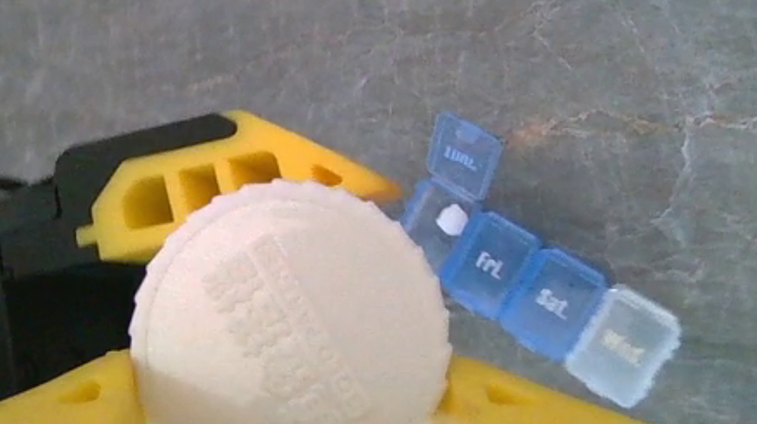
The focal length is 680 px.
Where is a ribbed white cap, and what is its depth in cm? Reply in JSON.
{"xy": [291, 307], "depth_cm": 8.5}
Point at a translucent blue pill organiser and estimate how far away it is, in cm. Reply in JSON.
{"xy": [537, 291], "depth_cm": 27.0}
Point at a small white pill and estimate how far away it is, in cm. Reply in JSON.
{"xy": [447, 220], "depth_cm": 29.9}
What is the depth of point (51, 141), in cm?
42.7
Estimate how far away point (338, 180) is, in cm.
14.0
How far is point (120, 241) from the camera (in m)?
0.136
